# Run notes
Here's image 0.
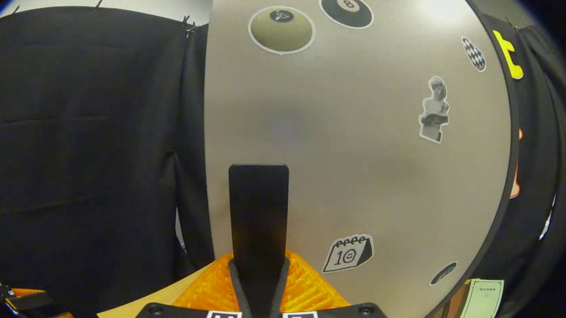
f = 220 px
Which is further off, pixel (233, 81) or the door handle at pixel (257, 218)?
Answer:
Pixel (233, 81)
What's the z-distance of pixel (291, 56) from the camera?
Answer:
13.5 cm
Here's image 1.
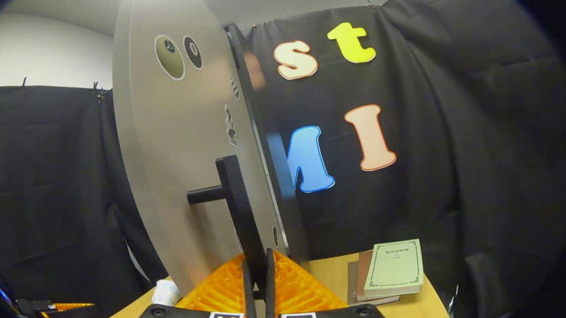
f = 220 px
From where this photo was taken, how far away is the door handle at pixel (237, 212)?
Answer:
10.7 cm
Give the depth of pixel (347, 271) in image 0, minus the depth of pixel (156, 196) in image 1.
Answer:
7.2 cm
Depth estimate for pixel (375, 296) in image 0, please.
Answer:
16.1 cm
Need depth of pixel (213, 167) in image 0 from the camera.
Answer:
13.7 cm
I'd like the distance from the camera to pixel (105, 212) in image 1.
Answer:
76.2 cm
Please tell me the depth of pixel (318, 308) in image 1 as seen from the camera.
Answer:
7.0 cm
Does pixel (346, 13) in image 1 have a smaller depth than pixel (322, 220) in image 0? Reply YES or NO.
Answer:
NO
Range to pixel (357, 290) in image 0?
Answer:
15.9 cm
